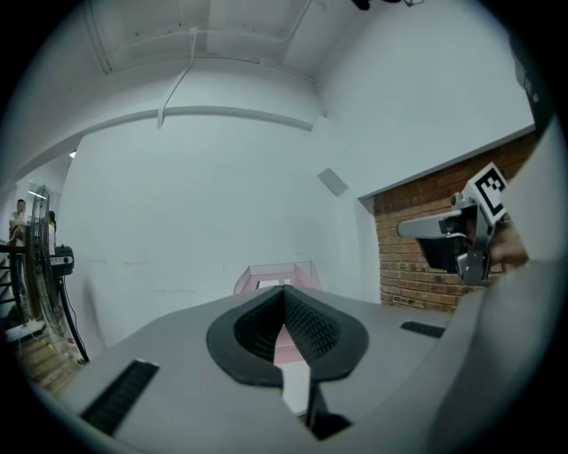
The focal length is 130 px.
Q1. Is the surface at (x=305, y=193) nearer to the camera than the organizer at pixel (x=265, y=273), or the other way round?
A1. The closer one is the organizer at pixel (x=265, y=273).

